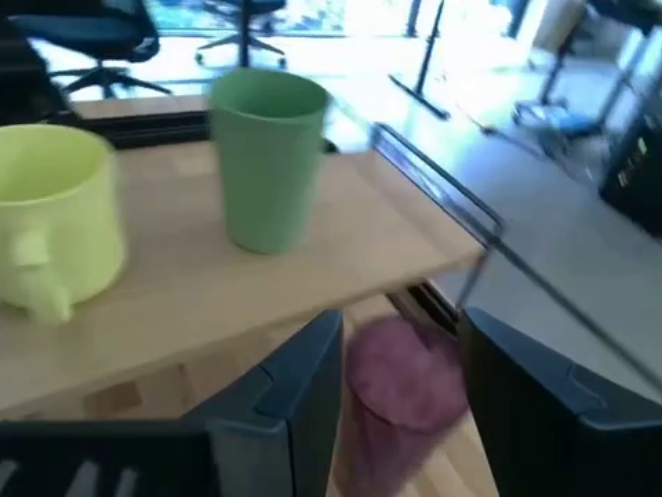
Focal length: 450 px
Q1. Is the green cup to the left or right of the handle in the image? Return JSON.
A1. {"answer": "right"}

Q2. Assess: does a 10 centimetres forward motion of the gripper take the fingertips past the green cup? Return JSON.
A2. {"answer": false}

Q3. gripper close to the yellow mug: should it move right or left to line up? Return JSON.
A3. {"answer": "left"}

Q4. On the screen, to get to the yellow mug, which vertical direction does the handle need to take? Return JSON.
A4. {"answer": "up"}

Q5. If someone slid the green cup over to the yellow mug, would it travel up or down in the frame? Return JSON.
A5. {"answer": "down"}

